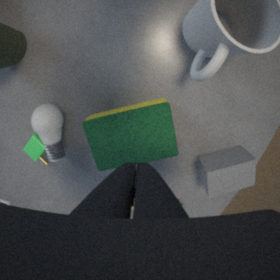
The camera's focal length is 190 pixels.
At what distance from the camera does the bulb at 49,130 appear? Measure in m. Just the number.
0.210
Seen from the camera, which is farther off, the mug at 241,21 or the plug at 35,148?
plug
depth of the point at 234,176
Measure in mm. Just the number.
218
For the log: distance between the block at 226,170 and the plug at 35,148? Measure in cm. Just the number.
25.9
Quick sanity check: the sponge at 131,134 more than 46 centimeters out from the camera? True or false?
False.
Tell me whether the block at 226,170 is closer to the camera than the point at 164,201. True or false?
False.
